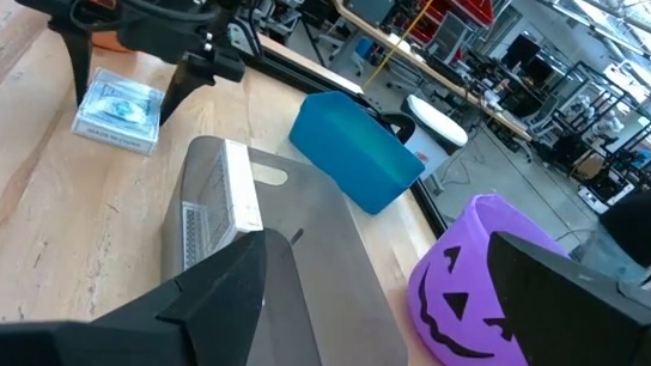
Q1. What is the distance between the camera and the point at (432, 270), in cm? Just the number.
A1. 38.1

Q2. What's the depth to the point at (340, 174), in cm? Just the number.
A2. 52.6

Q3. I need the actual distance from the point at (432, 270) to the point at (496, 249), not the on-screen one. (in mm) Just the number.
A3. 297

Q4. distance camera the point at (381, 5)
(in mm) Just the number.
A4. 2235

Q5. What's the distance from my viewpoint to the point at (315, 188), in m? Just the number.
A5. 0.362

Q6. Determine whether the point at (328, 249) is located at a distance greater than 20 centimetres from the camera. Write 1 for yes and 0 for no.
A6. 1

